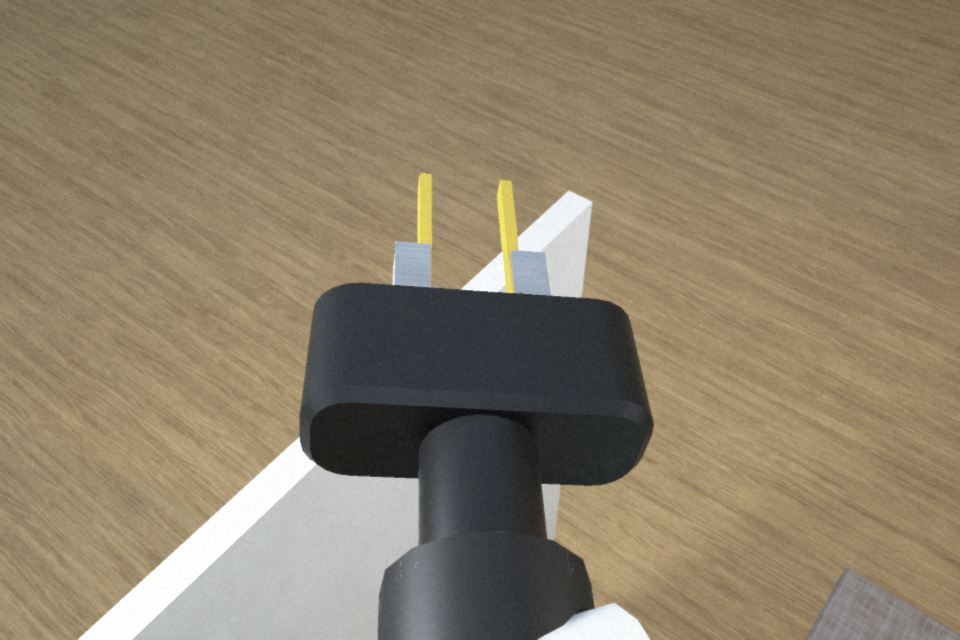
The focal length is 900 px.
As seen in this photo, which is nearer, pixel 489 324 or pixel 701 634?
pixel 489 324

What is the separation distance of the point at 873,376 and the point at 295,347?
1057 millimetres

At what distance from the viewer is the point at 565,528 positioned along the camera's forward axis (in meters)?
1.425

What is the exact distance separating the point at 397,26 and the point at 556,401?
7.491ft

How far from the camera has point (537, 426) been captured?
0.334 meters

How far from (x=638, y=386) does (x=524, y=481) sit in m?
0.064

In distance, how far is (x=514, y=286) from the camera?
0.397 metres

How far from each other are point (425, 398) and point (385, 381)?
16 millimetres

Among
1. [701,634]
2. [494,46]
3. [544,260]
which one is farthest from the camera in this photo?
[494,46]

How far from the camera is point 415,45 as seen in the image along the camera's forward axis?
7.802 feet

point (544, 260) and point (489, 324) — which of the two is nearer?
point (489, 324)

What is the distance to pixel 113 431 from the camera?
1555 millimetres

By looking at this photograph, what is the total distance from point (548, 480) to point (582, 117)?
1.894 meters

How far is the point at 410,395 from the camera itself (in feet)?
1.058

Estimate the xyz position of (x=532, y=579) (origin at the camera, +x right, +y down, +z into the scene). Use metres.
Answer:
(0.016, 0.077, 0.267)

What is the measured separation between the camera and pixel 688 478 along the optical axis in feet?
4.870

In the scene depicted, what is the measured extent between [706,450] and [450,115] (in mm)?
1064

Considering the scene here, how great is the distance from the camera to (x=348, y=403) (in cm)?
32.0

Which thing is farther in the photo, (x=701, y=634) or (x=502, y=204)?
(x=701, y=634)

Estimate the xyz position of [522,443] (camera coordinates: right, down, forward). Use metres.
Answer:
(0.015, 0.044, 0.322)

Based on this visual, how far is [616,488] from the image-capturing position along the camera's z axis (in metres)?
1.473

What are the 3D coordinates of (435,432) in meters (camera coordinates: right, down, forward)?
(-0.016, 0.041, 0.326)

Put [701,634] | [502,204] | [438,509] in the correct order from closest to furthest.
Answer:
[438,509] < [502,204] < [701,634]
